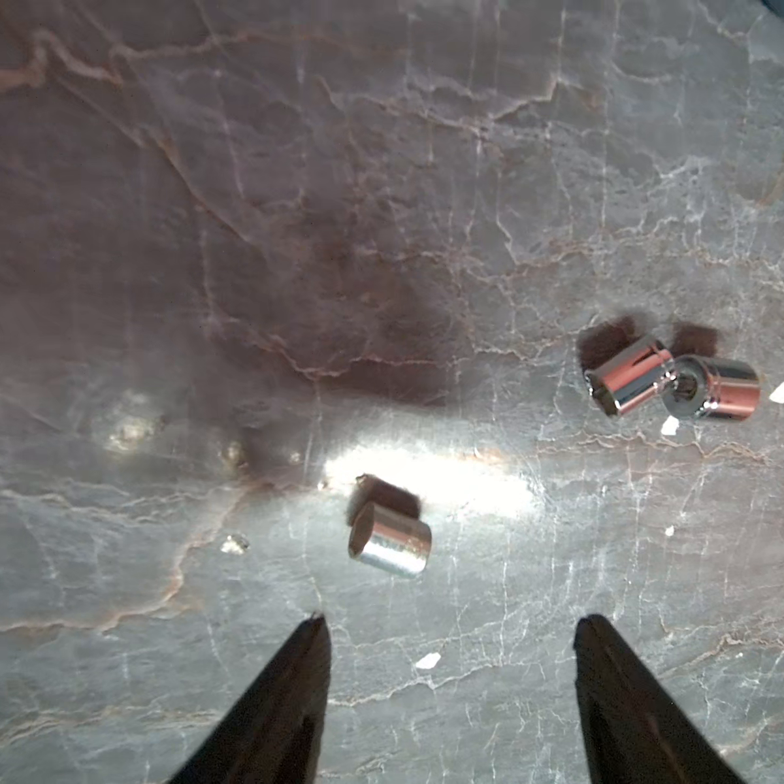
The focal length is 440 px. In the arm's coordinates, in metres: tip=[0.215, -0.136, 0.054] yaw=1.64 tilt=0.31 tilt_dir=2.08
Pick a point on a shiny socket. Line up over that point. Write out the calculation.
Shiny socket: at (389, 540)
Going straight down, the gripper lands at: (419, 540)
Error right in the picture ≈ -0.008 m
Error up in the picture ≈ 0.003 m
Picture right, in the arm's axes = (cos(yaw), sin(yaw)) = (cos(1.64), sin(1.64)) = (-0.069, 0.998)
Picture up, in the arm's axes = (-sin(yaw), cos(yaw)) = (-0.998, -0.069)
Move = error right * picture right + error up * picture up = -0.008 * (-0.069, 0.998) + 0.003 * (-0.998, -0.069) = (-0.002, -0.008) m
New position = tip + move = (0.215, -0.136) + (-0.002, -0.008) = (0.213, -0.144) m
Length of the move = sqrt((-0.002)^2 + (-0.008)^2) = 0.008 m
Lined up to begin with (within 0.02 m)? 0.008 < 0.02, so yes
